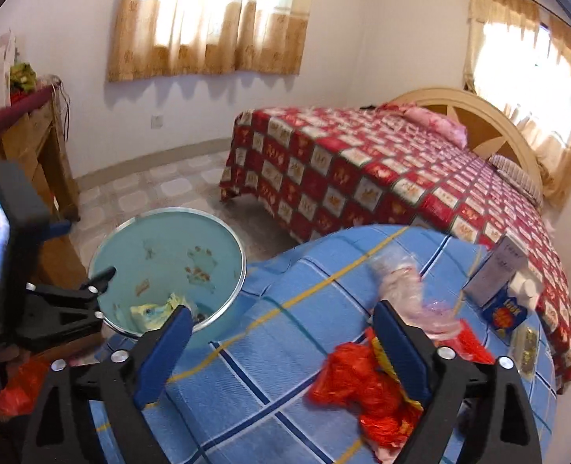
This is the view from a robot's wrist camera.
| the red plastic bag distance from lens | 6.5 in |
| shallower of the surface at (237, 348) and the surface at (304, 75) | the surface at (237, 348) |
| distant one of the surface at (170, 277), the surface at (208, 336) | the surface at (170, 277) |
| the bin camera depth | 15.5 in |
